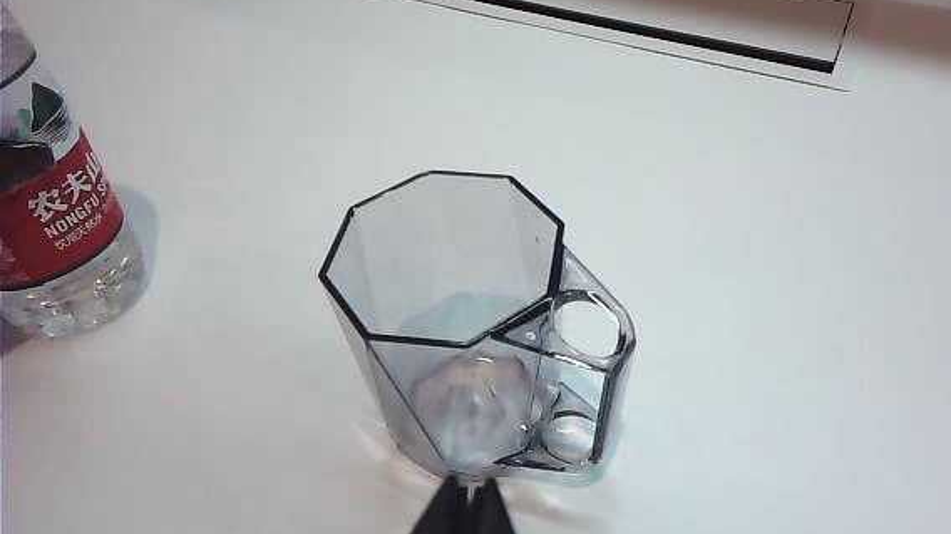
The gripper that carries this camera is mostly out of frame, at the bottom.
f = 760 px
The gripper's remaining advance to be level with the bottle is 0.208 metres.
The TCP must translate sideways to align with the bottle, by 0.203 metres left.
